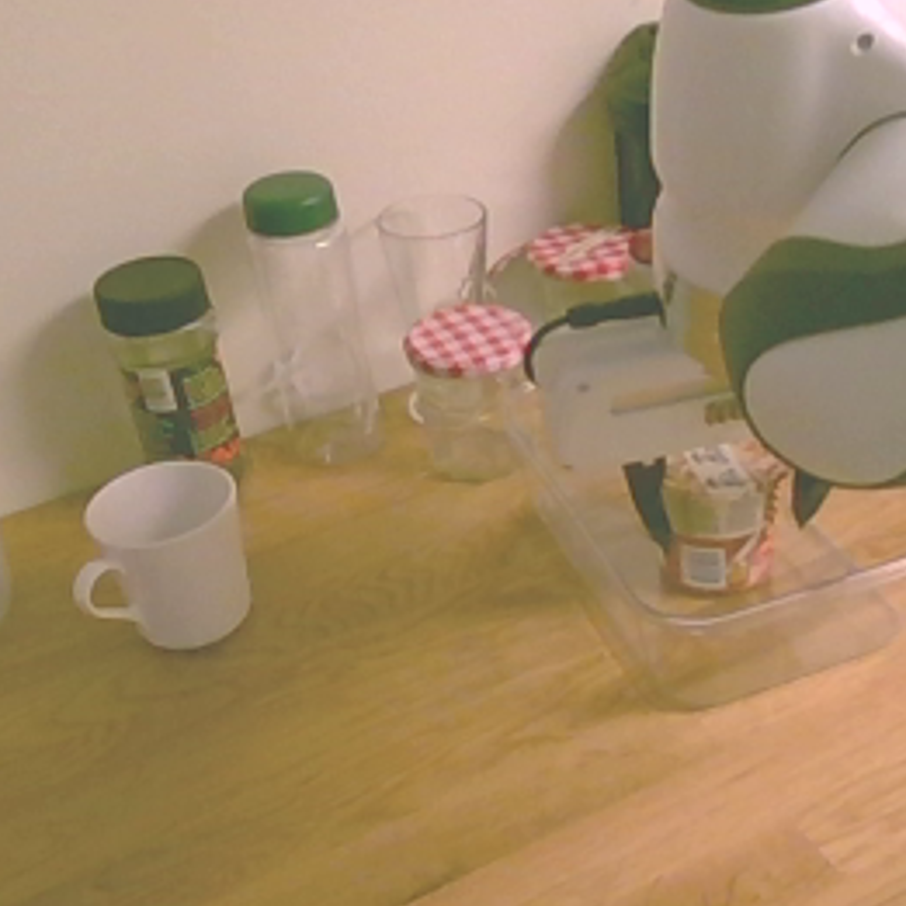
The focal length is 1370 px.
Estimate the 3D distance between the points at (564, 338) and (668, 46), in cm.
15.1
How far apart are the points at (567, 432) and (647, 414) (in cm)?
3.9
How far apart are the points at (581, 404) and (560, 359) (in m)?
0.02
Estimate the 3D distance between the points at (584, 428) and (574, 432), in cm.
0.5
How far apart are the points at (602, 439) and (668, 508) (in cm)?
8.5
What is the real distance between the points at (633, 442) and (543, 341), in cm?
7.6
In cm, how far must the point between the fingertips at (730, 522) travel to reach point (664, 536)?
4.4
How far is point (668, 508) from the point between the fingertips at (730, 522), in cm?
5.6
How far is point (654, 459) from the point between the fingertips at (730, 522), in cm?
9.6
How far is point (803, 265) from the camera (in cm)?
44.2
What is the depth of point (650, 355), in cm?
61.8
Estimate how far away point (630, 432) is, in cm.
65.7
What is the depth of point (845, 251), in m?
0.44
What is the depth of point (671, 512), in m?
0.73
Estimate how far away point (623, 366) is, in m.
0.62
